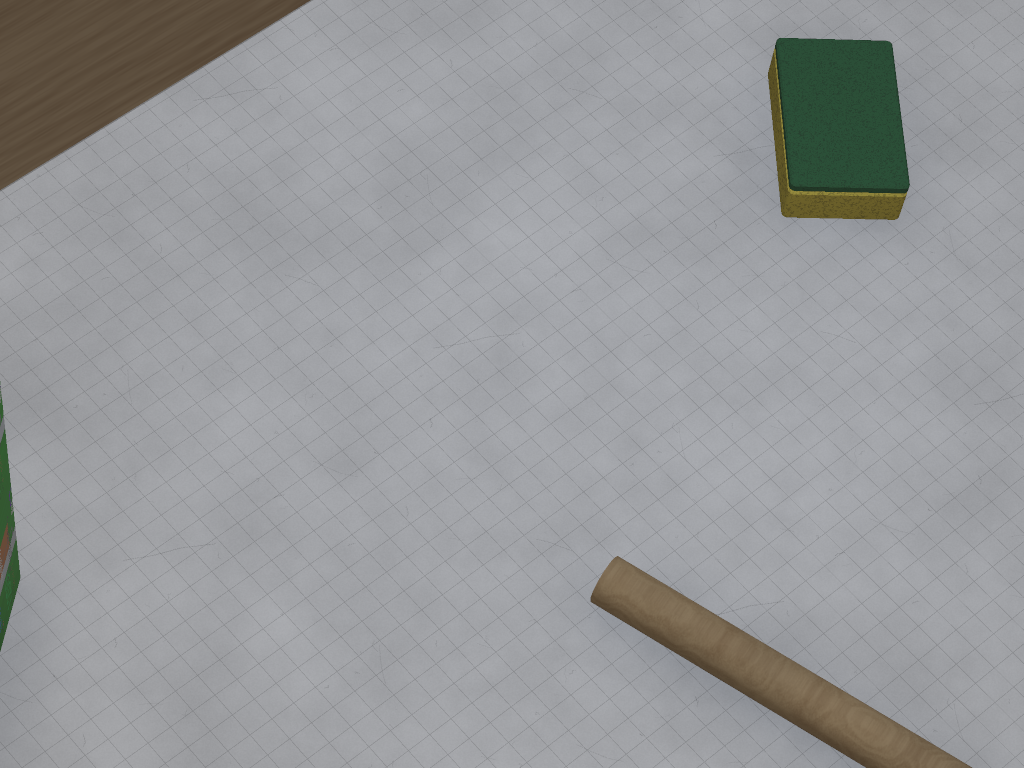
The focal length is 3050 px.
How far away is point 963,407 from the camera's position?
4.958ft

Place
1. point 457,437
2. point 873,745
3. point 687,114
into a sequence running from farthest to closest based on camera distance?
point 687,114
point 457,437
point 873,745

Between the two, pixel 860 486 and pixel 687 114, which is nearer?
pixel 860 486

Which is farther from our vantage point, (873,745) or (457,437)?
(457,437)

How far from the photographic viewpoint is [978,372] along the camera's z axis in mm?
1523

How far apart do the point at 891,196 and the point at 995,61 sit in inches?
5.10

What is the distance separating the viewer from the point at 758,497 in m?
1.47

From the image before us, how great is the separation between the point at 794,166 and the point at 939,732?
0.30 meters

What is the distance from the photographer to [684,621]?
4.614ft

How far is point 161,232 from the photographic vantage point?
1523 mm

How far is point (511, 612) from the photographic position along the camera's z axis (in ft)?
4.69

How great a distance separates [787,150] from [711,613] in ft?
0.87

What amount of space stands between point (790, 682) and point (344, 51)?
42.6 centimetres

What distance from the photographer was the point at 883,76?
1.58m

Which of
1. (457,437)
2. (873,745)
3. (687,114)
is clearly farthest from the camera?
(687,114)

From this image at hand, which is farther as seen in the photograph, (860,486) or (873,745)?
(860,486)

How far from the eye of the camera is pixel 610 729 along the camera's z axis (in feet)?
4.60

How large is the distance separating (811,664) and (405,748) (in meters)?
0.20

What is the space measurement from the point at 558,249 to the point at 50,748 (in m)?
0.37

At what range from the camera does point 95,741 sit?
4.516ft

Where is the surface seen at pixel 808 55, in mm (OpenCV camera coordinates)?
(154, -170, 1580)

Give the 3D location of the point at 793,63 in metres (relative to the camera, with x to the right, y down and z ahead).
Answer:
(0.145, -0.166, 1.576)

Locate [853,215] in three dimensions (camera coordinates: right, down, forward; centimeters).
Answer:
(17.5, -8.6, 156.0)
